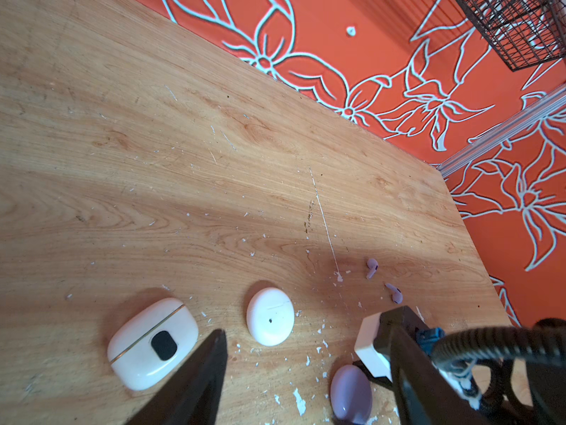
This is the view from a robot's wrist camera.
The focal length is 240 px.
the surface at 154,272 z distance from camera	223 mm
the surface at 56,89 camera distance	252 mm
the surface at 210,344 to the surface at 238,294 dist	168 mm
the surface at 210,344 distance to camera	87 mm
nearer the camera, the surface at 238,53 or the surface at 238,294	the surface at 238,294
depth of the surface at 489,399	170 mm
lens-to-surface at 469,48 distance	460 mm
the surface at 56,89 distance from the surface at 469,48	688 mm
